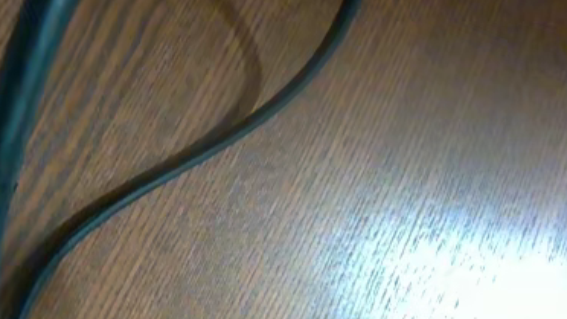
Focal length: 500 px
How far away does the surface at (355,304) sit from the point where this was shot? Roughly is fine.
20 centimetres.
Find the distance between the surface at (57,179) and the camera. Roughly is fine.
17 centimetres.
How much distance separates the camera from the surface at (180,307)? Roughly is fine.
18 centimetres.
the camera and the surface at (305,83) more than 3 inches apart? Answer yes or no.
Yes.
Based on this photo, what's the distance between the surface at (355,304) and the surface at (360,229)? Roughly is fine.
3 centimetres.
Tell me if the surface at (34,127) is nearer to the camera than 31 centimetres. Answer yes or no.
Yes.
